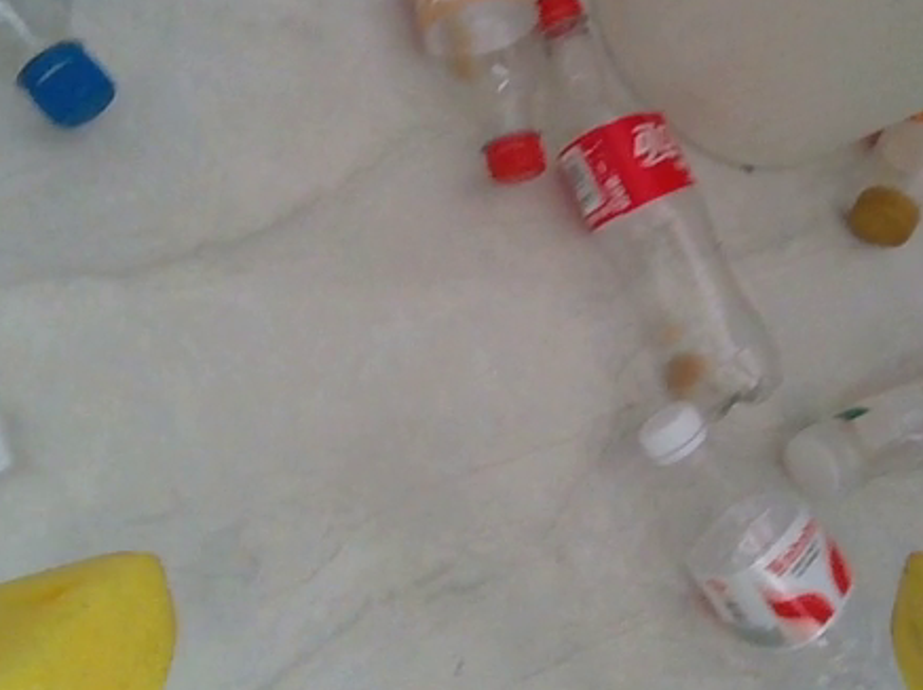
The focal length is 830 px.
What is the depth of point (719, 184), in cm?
51.9
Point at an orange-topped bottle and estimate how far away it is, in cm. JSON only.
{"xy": [921, 165], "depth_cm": 53.8}
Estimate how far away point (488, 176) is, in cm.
45.0
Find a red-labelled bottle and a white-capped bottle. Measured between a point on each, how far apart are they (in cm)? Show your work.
Red-labelled bottle: at (655, 231), depth ≈ 42.7 cm
White-capped bottle: at (771, 575), depth ≈ 39.0 cm
Offset in the image plane ≈ 17.2 cm
Depth offset = 42.7 - 39.0 = 3.7 cm
Total distance = sqrt(offset in the image plane^2 + depth offset^2) = sqrt(17.2^2 + 3.7^2) = 17.6 cm
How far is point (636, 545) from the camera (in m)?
0.431
